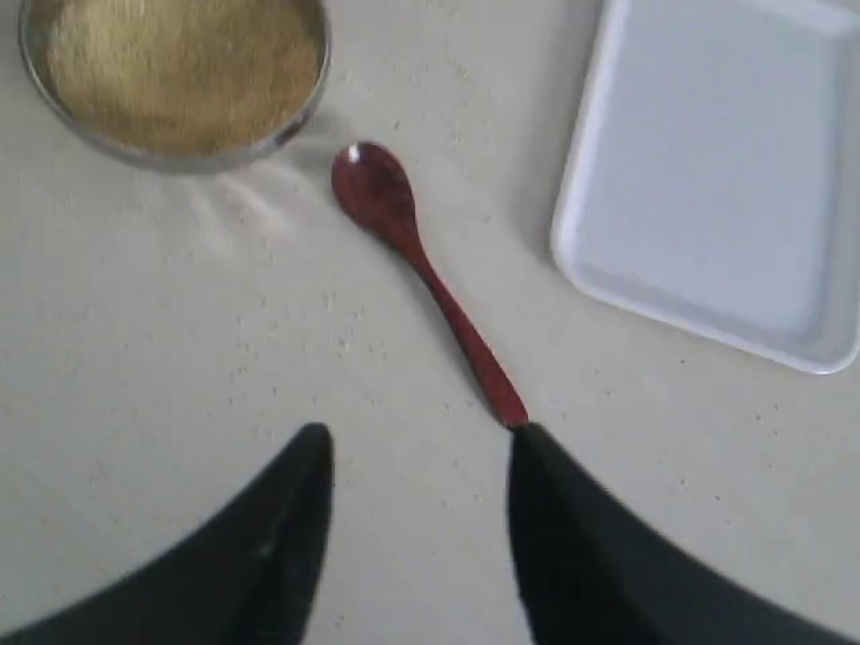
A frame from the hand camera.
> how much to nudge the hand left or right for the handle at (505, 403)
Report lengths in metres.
right: 0.045 metres
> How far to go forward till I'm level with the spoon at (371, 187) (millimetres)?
roughly 260 millimetres
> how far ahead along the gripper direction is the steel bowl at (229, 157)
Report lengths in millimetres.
roughly 200 millimetres
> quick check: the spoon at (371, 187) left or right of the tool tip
left
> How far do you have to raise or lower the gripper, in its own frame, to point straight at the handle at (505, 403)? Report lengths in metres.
down: 0.106 metres
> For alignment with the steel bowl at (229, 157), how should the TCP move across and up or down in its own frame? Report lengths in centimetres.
left: 8.6 centimetres, up: 2.5 centimetres
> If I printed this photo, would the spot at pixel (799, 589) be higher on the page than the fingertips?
no
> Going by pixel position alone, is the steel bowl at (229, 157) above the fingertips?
yes
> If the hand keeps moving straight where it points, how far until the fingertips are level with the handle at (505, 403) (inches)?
roughly 8.2 inches
